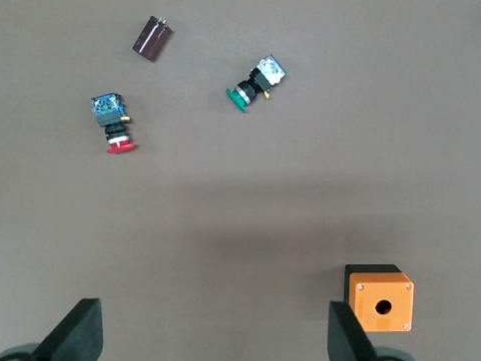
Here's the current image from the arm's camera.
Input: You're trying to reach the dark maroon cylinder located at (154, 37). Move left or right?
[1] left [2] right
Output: [1]
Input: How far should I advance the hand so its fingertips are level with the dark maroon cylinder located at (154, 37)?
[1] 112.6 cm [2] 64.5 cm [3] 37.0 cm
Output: [3]
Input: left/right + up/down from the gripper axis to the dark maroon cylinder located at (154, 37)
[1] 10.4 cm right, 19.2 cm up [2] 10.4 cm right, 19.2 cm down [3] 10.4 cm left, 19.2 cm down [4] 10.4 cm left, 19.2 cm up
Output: [4]
